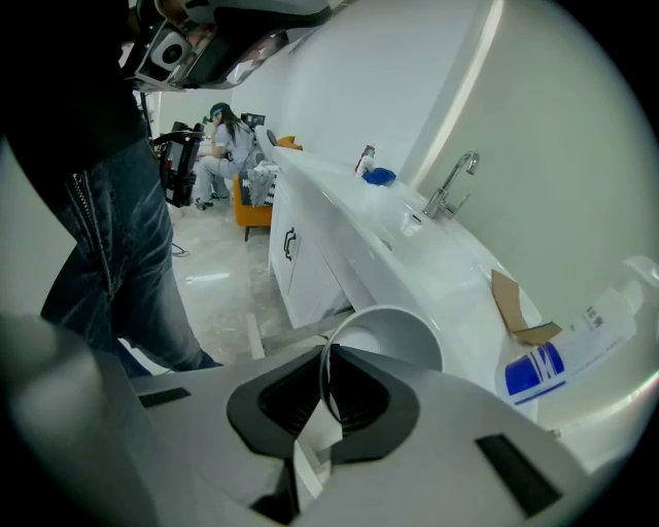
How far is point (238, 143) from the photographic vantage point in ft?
3.378

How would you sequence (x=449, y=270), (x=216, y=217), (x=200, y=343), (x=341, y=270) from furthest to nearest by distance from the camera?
(x=216, y=217) > (x=200, y=343) > (x=449, y=270) > (x=341, y=270)

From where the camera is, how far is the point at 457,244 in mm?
407

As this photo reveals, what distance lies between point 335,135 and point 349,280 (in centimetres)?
119.0

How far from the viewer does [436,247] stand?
422 millimetres

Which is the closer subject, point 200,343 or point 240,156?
point 200,343

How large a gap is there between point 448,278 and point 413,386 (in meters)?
0.455

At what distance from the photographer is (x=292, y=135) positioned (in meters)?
1.567

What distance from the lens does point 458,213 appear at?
55.6 centimetres

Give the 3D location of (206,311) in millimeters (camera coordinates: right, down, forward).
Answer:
(-712, 248, 731)

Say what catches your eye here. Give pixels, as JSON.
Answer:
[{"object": "cup", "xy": [389, 331]}, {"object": "cardboard scrap", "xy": [515, 307]}]

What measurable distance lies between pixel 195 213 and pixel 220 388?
1.839m

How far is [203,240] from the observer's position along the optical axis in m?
1.040

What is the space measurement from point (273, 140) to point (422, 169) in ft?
4.373

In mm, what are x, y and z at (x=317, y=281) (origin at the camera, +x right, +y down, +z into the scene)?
(-33, 35, 406)

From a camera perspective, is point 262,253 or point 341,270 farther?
point 262,253

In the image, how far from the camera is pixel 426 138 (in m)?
0.504

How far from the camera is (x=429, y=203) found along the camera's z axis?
469 mm
